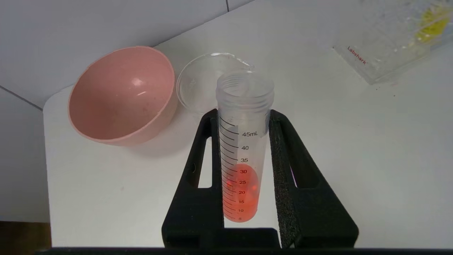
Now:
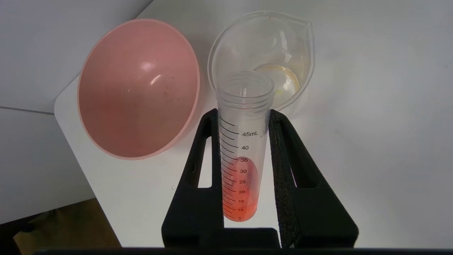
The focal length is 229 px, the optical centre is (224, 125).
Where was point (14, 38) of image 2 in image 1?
[42, 38]
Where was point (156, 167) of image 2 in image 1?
[116, 168]
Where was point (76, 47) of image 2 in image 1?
[85, 60]
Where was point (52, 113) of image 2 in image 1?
[41, 109]
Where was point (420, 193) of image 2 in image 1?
hidden
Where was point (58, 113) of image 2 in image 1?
[45, 110]
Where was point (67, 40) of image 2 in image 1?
[80, 51]
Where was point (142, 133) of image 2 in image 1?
[114, 133]
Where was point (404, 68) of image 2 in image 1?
[327, 121]
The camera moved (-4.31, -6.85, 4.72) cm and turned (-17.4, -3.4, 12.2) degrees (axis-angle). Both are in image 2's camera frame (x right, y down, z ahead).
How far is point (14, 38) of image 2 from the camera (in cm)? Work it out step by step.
Match in image 1: (42, 38)
Lens distortion: small
Corrected for the turn = (42, 38) rotated by (17.4, 3.4, -12.2) degrees = (16, 0)
Shift in y = 0 - 38 = -38 px
Pixels from centre = 0 - 125 = -125 px
Depth = (focal length · move down - pixels from centre · move ahead) / shift = (229 · (-6.85) - (-125) · 4.72) / (-38) = (-1568.65 - (-590)) / (-38) = -978.65 / (-38) = 25.8 cm
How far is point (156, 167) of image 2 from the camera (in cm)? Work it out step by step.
Match in image 1: (116, 168)
Lens distortion: small
Corrected for the turn = (116, 168) rotated by (17.4, 3.4, -12.2) degrees = (138, 118)
Shift in y = 118 - 167 = -49 px
Pixels from centre = 118 - 125 = -7 px
Depth = (focal length · move down - pixels from centre · move ahead) / shift = (229 · (-6.85) - (-7) · 4.72) / (-49) = (-1568.65 - (-33.04)) / (-49) = -1535.61 / (-49) = 31.3 cm
